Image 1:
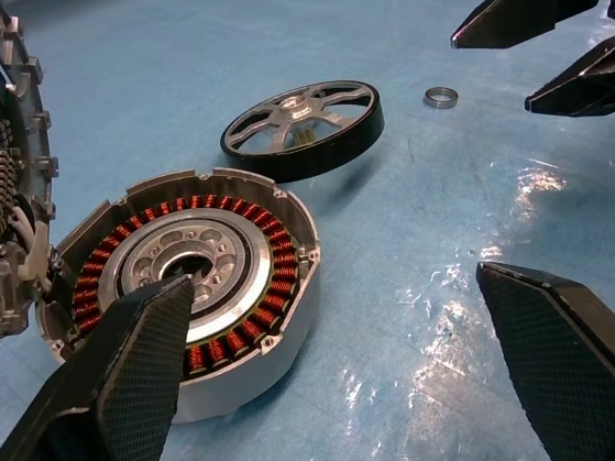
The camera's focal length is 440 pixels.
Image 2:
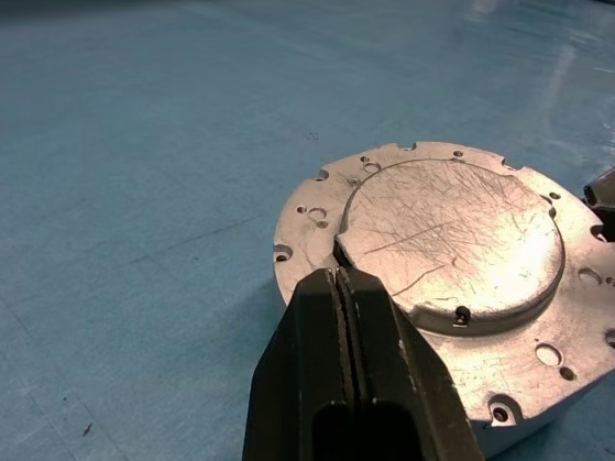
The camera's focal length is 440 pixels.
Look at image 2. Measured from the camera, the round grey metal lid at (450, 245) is 0.11 metres away.
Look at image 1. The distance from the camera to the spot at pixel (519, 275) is 0.09 metres.
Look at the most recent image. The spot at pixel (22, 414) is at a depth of 0.11 metres.
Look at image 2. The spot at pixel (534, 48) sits 0.43 metres from the camera.
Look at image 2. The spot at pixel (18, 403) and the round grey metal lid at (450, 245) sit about 0.12 metres from each other.
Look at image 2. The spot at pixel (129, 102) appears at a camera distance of 0.26 metres.
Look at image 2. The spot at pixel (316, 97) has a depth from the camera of 0.28 metres.
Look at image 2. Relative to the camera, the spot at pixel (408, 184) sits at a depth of 0.13 metres.
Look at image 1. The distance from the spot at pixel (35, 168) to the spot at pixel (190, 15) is 0.29 metres.
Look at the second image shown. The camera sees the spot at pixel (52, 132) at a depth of 0.23 metres.
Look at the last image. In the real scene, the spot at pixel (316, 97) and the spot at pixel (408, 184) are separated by 0.17 metres, point to point.
